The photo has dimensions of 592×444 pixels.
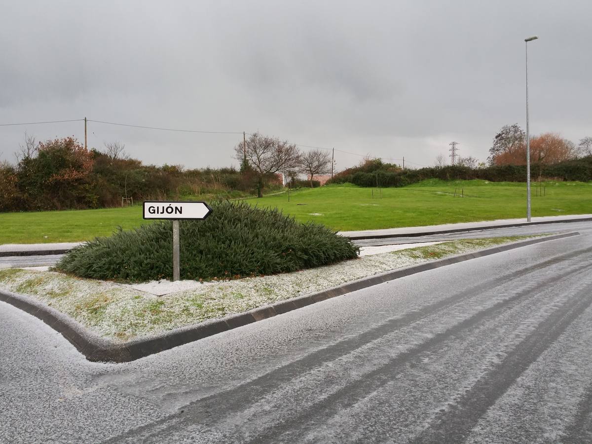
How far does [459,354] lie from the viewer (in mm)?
4843

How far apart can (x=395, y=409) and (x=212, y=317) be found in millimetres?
3032

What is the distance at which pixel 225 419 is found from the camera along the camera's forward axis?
11.3 ft

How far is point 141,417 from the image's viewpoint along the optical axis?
3.46m

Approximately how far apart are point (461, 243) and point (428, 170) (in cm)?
5962

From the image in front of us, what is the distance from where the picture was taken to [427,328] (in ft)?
19.2

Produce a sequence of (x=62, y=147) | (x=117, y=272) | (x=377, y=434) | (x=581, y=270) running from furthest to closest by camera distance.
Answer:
(x=62, y=147)
(x=581, y=270)
(x=117, y=272)
(x=377, y=434)

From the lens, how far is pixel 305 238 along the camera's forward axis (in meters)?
9.75

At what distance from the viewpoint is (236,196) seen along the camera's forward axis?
5571 centimetres

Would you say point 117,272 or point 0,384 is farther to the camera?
point 117,272

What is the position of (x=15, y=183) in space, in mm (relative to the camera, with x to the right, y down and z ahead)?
(-22122, -3013, 38680)

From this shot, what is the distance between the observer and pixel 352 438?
3160mm

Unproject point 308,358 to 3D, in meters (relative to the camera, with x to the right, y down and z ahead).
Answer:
(0.12, 1.31, 4.77)

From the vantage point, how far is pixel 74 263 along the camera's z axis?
28.6 feet

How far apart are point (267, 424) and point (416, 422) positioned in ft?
3.33

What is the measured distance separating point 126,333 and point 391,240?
44.2 feet

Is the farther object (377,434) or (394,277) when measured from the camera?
(394,277)

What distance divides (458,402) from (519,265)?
838 cm

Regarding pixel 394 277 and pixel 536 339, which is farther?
pixel 394 277

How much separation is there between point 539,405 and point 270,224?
6749mm

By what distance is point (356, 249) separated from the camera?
1100cm

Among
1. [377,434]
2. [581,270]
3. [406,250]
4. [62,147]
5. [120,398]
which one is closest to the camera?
[377,434]

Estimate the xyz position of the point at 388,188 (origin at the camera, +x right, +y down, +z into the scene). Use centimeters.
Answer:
(1215, -437, 6527)
